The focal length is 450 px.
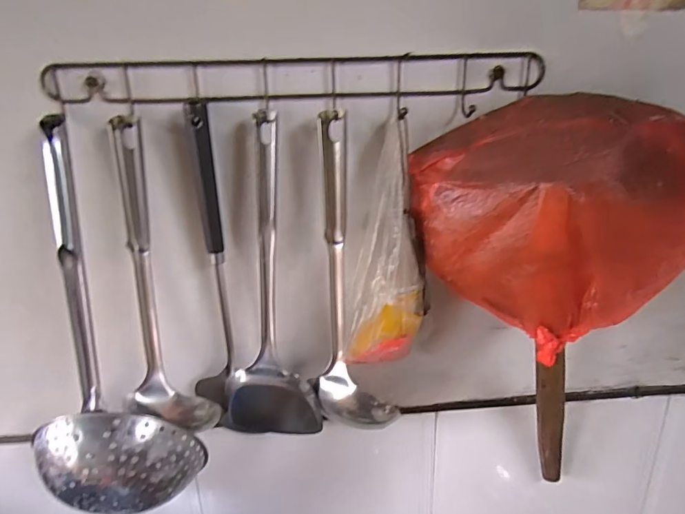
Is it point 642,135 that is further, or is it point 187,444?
point 187,444

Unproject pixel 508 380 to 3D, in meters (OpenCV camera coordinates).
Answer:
(0.201, 0.149, 0.540)

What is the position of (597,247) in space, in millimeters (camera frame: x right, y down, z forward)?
(209, -8, 367)

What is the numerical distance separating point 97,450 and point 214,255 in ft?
0.696

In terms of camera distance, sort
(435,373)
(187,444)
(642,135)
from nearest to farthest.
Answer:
1. (642,135)
2. (187,444)
3. (435,373)

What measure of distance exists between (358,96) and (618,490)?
59.7cm

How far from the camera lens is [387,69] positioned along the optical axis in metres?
0.421

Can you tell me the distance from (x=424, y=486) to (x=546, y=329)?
281 millimetres

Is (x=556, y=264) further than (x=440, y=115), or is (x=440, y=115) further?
(x=440, y=115)

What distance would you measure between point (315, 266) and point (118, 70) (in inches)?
10.27

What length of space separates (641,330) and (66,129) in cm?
64.6

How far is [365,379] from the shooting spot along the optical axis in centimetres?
53.4

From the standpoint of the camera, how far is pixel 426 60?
42.2 centimetres

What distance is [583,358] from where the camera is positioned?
0.538 meters

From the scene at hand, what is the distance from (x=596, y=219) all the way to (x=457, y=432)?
1.080 ft

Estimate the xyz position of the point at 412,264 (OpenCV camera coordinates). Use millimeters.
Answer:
(70, 8, 451)

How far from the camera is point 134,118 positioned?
1.311 feet

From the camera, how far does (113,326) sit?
486 mm

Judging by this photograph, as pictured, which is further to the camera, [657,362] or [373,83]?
[657,362]

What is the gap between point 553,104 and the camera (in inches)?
15.65

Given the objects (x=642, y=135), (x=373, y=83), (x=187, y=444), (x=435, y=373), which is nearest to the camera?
(x=642, y=135)

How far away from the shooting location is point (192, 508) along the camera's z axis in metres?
0.557

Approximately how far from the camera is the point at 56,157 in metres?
0.390
